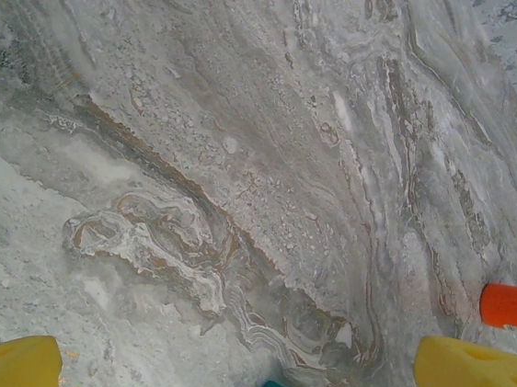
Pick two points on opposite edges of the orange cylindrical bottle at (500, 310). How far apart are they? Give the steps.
Real span ≈ 5.1 cm
Edges: (500, 284), (500, 327)
Span in the image = 327 − 284 = 43 px
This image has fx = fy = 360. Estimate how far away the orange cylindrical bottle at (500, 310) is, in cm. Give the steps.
Distance = focal length × real span / span in the image = 360 × 5.1 / 43 = 42.7 cm
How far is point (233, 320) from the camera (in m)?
0.228
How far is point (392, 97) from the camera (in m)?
0.326
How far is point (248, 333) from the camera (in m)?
0.235
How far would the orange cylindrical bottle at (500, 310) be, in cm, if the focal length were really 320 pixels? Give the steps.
Distance = focal length × real span / span in the image = 320 × 5.1 / 43 = 38.0 cm
